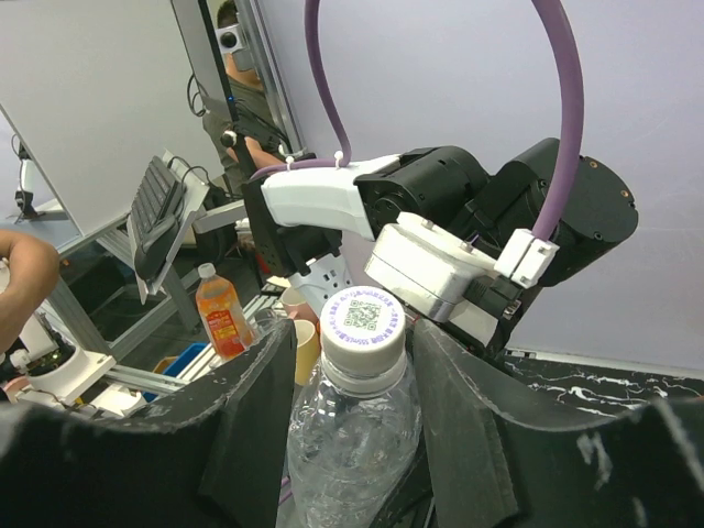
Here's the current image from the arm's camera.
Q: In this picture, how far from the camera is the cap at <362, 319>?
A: 14.6 centimetres
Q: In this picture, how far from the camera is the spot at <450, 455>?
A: 8.9 centimetres
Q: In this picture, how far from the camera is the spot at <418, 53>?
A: 61.3 centimetres
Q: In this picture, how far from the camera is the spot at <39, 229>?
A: 237.4 centimetres
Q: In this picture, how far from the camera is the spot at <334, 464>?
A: 16.8 centimetres
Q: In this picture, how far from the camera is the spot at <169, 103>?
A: 236.6 centimetres
